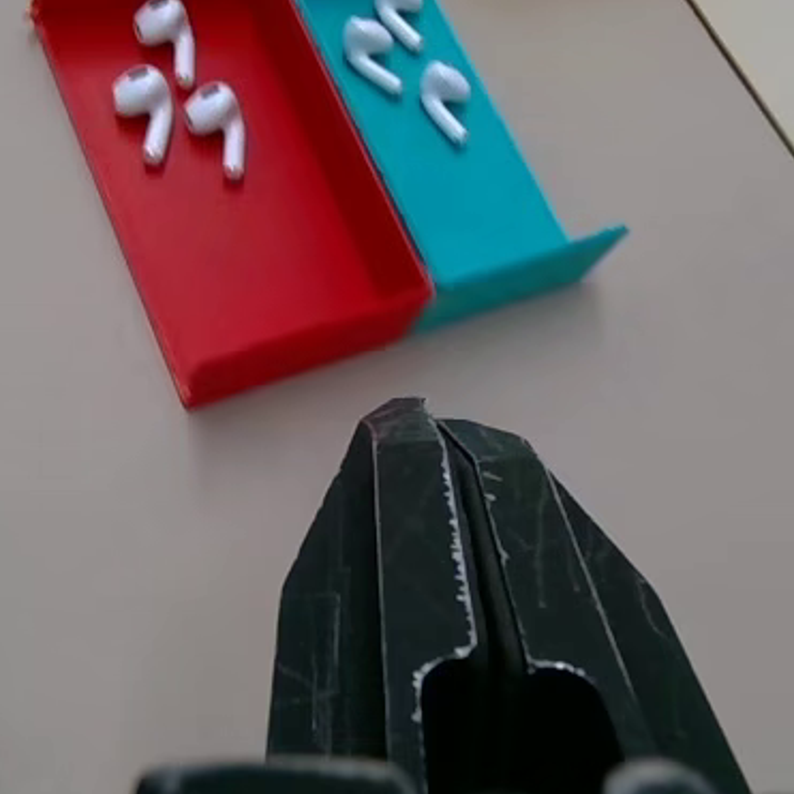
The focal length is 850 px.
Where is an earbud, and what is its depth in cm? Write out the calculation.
Pixel: (159, 22)
Edge pixels: (148, 3), (194, 72)
Size in pixels = sqrt((194 - 148)**2 + (72 - 3)**2) = 83 px
Real size ~ 2.6 cm
Depth = focal length * real size / size in pixels = 850 * 2.6 / 83 = 26.6 cm
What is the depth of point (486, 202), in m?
0.286
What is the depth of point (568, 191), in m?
0.300
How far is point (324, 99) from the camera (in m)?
0.261
